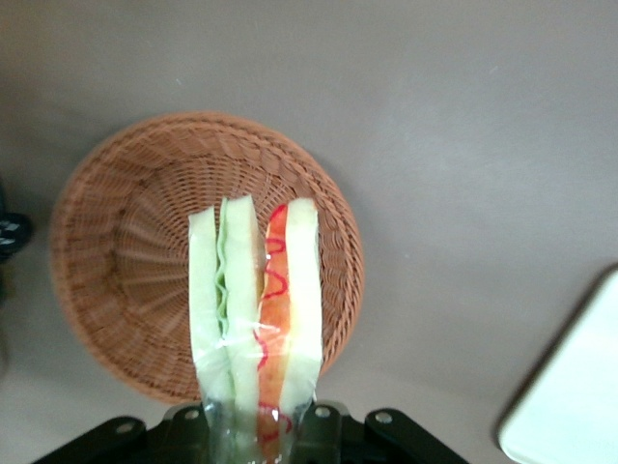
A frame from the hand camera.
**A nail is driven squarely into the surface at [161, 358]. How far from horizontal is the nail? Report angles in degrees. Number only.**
36

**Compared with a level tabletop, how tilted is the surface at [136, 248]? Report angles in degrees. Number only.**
1

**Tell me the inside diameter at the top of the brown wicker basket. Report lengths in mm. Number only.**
263

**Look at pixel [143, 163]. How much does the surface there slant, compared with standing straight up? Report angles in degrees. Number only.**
41

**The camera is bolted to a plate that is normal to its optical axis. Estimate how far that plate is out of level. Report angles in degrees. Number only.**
13

